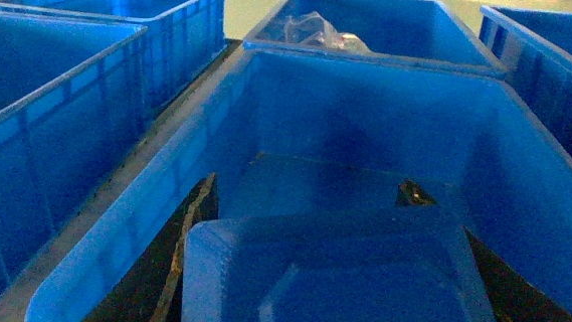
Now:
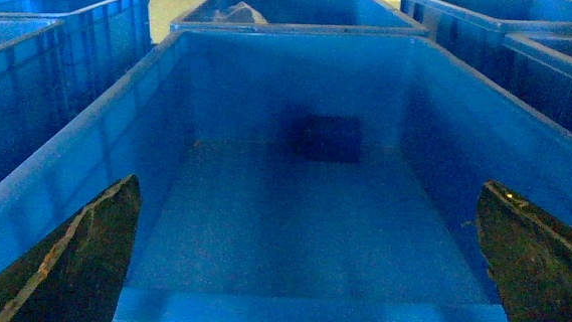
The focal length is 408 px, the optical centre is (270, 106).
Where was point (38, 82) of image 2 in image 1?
[122, 86]
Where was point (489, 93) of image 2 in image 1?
[563, 168]
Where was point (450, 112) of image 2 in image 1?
[519, 171]
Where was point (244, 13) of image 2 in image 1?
[316, 22]
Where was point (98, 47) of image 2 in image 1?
[175, 47]
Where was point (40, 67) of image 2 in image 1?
[124, 73]
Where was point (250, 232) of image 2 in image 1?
hidden
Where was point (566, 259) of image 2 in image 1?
on the gripper
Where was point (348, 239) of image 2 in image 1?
hidden
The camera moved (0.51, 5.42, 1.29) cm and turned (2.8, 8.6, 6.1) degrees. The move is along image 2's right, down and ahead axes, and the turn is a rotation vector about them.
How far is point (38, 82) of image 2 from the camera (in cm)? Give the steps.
Same point in image 1: (122, 86)
Lens distortion: small
Without the rotation = (122, 86) rotated by (-2.8, -8.6, -6.1) degrees = (48, 126)
Shift in y = 126 − 82 = 44 px
Pixels from centre = 126 − 106 = 20 px
Depth = (focal length × move down − pixels from centre × move ahead) ÷ shift = (408 × 5.42 − 20 × 1.29) ÷ 44 = (2211.36 − 25.8) ÷ 44 = 2185.56 ÷ 44 = 49.7 cm
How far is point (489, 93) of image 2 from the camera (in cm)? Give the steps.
Same point in image 1: (563, 168)
Lens distortion: small
Without the rotation = (563, 168) rotated by (-2.8, -8.6, -6.1) degrees = (486, 156)
Shift in y = 156 − 93 = 63 px
Pixels from centre = 156 − 106 = 50 px
Depth = (focal length × move down − pixels from centre × move ahead) ÷ shift = (408 × 5.42 − 50 × 1.29) ÷ 63 = (2211.36 − 64.5) ÷ 63 = 2146.86 ÷ 63 = 34.1 cm
